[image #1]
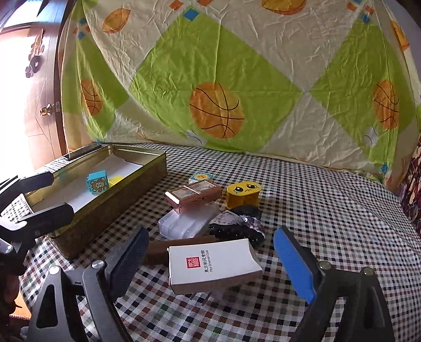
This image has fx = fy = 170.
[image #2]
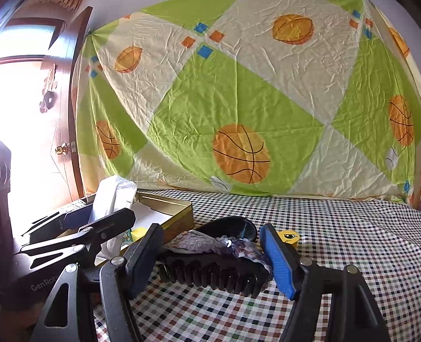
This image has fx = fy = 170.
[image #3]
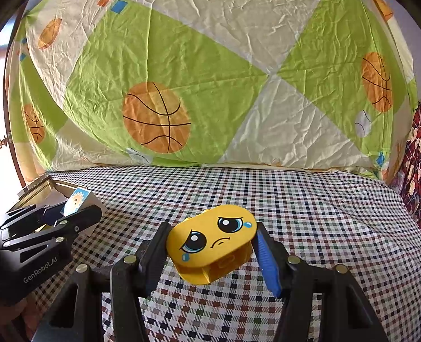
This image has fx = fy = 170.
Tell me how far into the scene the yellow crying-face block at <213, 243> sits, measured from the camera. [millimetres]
97 millimetres
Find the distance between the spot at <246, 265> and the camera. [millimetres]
169 millimetres
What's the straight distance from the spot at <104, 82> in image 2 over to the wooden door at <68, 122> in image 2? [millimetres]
299 millimetres
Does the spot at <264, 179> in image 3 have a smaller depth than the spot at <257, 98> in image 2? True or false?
true
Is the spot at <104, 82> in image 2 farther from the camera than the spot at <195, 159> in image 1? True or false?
true
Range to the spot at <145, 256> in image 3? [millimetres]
74 millimetres
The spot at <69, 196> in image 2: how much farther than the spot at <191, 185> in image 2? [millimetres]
193 millimetres
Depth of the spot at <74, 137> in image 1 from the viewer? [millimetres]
626 millimetres
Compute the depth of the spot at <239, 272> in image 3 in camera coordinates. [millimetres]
161 millimetres
